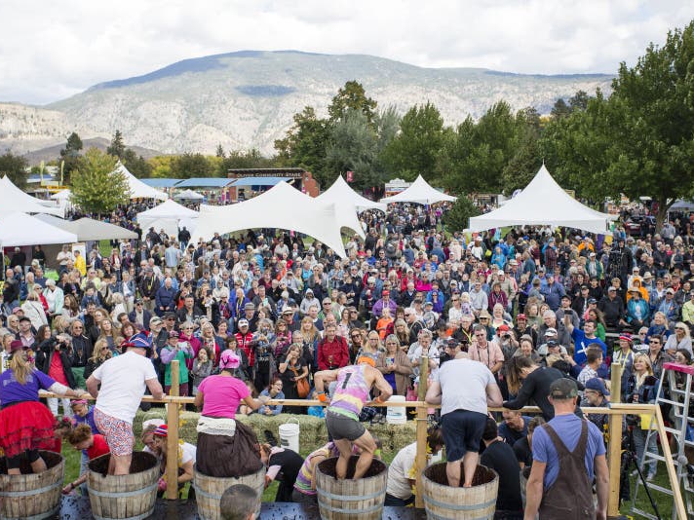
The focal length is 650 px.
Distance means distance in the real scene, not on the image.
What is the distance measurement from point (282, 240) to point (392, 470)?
15712 millimetres

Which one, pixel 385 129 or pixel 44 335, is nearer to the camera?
pixel 44 335

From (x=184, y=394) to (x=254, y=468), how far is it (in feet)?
12.8

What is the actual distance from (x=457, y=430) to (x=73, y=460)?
202 inches

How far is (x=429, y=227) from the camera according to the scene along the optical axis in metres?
30.8

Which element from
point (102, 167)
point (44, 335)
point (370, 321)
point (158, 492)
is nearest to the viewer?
point (158, 492)

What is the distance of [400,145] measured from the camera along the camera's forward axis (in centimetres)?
5691

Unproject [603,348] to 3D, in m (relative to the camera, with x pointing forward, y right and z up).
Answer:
(9.67, 3.78, -1.30)

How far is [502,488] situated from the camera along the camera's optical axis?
5.19 m

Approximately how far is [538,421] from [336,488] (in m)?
1.82

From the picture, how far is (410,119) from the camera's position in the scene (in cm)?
5728

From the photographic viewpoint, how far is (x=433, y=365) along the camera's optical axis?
8639 millimetres

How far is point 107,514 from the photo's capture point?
4810 millimetres

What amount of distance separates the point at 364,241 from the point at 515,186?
2622 cm

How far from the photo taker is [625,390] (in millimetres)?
7852

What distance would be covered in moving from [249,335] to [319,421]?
2040 mm

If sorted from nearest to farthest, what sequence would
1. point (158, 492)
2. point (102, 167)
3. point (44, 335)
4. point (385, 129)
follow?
point (158, 492) < point (44, 335) < point (102, 167) < point (385, 129)

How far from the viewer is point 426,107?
5775 cm

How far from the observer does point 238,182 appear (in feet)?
237

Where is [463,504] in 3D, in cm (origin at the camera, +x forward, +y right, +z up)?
(456, 81, -171)

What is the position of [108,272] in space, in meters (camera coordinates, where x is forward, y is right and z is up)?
(15.60, -5.76, -0.29)

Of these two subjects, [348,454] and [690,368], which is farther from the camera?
[690,368]

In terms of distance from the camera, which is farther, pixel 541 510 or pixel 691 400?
pixel 691 400
